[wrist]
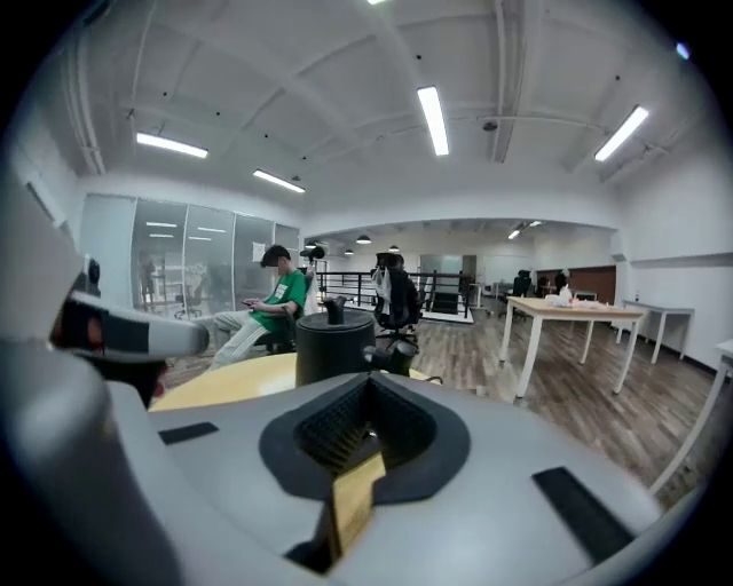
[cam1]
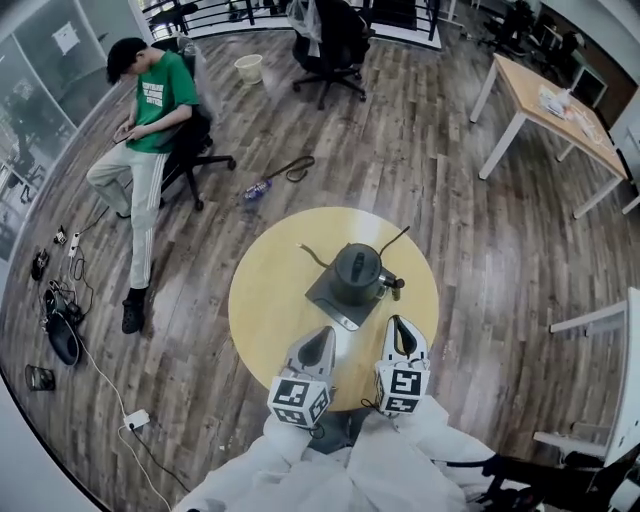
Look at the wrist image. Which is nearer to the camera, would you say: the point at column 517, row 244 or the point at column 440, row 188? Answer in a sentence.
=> The point at column 517, row 244 and the point at column 440, row 188 differ in depth, and the closer of them is the point at column 440, row 188.
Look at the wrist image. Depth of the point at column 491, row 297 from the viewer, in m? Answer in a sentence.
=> Relative to the camera, the point at column 491, row 297 sits at a depth of 5.22 m.
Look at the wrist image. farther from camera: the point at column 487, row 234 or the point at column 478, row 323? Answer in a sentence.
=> For the point at column 487, row 234 versus the point at column 478, row 323, the deeper object is the point at column 487, row 234.
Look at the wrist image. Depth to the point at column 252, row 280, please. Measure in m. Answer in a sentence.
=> Measured from the camera, the point at column 252, row 280 is 4.09 m away.
